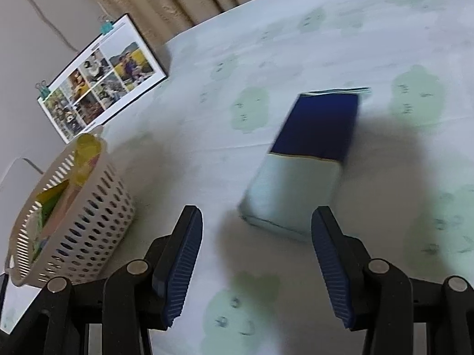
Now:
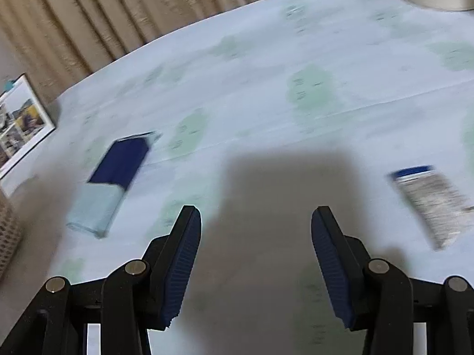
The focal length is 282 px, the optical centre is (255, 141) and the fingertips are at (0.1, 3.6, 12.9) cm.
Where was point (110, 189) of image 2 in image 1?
[326, 167]
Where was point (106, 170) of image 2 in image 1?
[299, 136]
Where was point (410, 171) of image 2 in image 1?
out of view
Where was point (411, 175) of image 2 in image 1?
out of view
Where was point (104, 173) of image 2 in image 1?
[297, 140]
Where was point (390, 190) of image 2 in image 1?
out of view
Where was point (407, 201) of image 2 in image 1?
out of view
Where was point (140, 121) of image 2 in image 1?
[323, 71]
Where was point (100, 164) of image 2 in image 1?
[284, 127]
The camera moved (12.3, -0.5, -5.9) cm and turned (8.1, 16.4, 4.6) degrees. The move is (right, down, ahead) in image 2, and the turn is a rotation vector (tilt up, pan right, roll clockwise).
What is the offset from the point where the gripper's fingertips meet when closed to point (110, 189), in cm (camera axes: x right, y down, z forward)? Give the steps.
Same point in image 1: (326, 167)
Lens distortion: too large to triangulate
Depth ≈ 22.0 cm
Right of the camera ≈ -12.6 cm
Down from the camera ≈ 4.2 cm
From the fingertips = (right, down, depth) - fingertips = (-12.6, 4.2, 22.0) - (0.1, 3.6, 12.9) = (-12.7, 0.6, 9.1) cm
Would closing now pinch that exact spot? no
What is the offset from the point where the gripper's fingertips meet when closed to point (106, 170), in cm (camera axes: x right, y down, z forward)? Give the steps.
Same point in image 1: (299, 136)
Lens distortion: too large to triangulate
Depth ≈ 24.5 cm
Right of the camera ≈ -14.4 cm
Down from the camera ≈ 2.8 cm
From the fingertips = (right, down, depth) - fingertips = (-14.4, 2.8, 24.5) - (0.1, 3.6, 12.9) = (-14.5, -0.8, 11.6) cm
Would closing now pinch that exact spot? no
